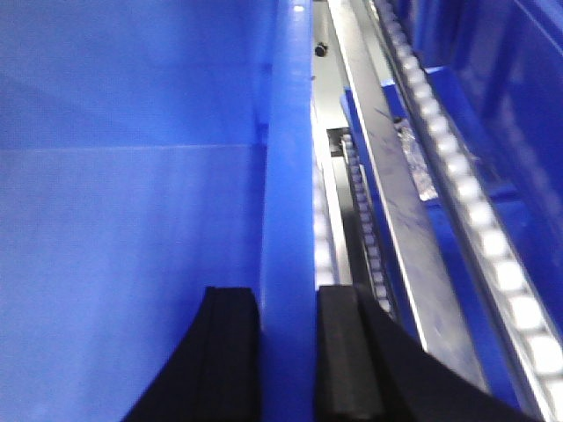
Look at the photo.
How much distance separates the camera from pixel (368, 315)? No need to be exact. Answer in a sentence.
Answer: It's roughly 4 inches from the lens.
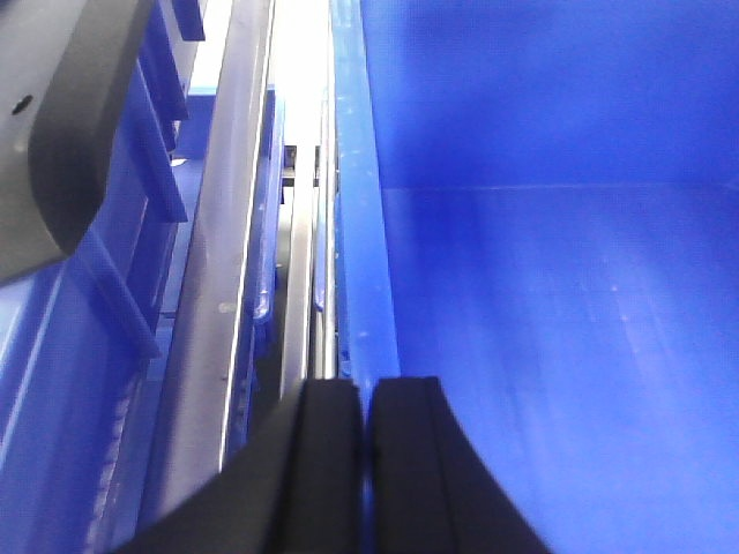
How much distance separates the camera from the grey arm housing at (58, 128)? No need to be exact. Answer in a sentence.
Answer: It's roughly 7 inches from the lens.
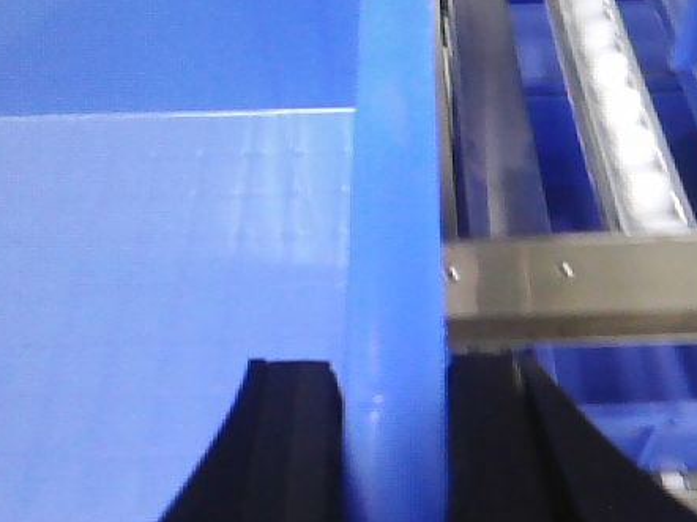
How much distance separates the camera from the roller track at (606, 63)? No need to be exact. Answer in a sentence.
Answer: It's roughly 18 inches from the lens.
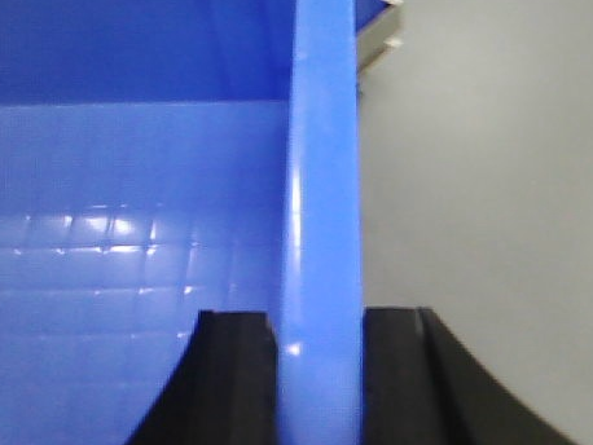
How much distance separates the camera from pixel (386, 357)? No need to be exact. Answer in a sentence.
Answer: It's roughly 4 inches from the lens.
